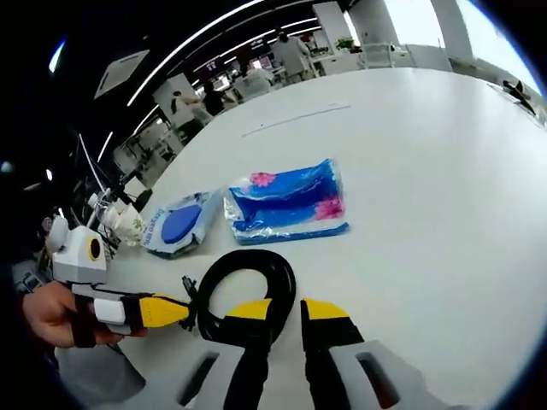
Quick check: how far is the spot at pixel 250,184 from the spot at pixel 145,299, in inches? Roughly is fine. 8 in.
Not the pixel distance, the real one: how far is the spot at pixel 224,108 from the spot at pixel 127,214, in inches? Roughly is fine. 114 in.
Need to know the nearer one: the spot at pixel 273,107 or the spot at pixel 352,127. The spot at pixel 352,127.
